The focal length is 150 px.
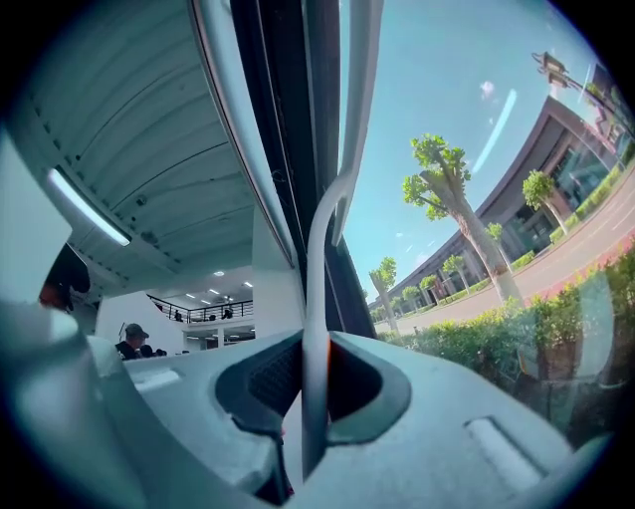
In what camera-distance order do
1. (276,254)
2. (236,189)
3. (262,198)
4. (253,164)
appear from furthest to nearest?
(236,189)
(276,254)
(262,198)
(253,164)

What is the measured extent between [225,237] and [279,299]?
1.65 metres

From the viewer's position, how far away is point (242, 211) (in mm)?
1551

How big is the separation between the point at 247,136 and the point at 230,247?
6.935ft

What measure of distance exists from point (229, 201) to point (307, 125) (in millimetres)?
1482

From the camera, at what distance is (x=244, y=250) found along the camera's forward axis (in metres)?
2.06

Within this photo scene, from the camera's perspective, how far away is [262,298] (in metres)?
0.62

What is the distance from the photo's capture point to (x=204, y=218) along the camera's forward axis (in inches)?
57.91

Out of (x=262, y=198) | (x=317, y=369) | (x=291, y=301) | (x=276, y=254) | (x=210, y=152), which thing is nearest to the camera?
(x=317, y=369)

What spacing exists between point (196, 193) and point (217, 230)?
56.9 centimetres

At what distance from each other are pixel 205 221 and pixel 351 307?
5.992ft

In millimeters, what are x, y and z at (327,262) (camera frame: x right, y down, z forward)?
(43, 33, 613)

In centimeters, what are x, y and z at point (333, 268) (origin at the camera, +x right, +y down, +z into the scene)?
(6.8, 5.7, 61.1)

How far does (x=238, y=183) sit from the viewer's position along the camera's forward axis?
126.1 centimetres

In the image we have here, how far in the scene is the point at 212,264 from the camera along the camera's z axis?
78.72 inches

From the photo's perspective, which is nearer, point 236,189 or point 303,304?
point 303,304

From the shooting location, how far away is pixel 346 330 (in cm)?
48.1

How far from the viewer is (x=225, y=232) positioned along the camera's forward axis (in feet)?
5.73

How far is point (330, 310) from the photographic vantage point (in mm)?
507

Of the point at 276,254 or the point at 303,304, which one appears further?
the point at 276,254

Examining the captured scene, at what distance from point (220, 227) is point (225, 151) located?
3.107 ft

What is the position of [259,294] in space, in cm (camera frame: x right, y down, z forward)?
(-25.9, 17.6, 63.1)

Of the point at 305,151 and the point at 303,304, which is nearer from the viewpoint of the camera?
the point at 305,151
